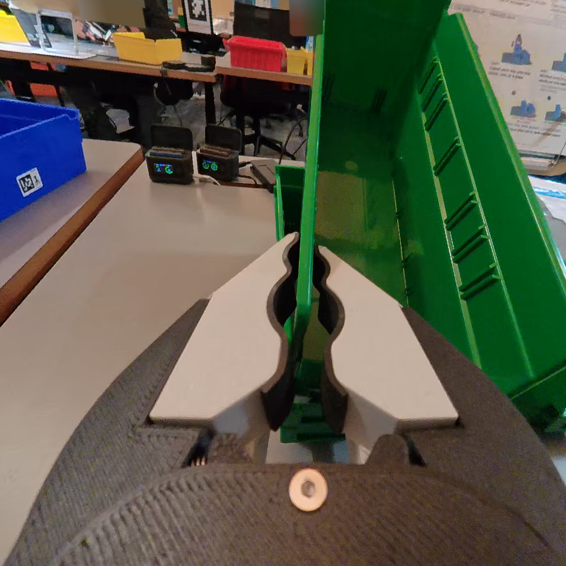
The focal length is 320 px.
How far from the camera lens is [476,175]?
0.172m

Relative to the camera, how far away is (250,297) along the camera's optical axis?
99 millimetres

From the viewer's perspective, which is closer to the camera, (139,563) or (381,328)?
(139,563)

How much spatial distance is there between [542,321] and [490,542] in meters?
0.114

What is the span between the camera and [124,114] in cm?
247.7

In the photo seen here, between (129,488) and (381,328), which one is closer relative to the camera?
(129,488)

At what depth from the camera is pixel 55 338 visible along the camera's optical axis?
13.48 inches

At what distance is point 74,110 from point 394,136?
0.556 metres

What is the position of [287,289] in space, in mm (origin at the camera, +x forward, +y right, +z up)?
(106, 3, -2)

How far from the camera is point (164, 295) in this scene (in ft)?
1.304

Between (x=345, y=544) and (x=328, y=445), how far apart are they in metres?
0.248

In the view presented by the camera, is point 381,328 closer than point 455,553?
No

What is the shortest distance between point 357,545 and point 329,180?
0.245m

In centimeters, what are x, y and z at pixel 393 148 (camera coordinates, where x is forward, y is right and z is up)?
(27.3, 10.2, 12.2)

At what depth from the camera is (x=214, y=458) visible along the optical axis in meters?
0.061

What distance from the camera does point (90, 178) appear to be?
1.979 ft

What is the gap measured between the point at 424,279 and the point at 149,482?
19.1 centimetres

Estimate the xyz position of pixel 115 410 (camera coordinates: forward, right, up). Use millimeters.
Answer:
(70, -33, -26)

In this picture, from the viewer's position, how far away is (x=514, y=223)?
14.2 cm

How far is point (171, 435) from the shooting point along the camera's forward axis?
0.214 ft

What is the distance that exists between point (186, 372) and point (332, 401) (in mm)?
35
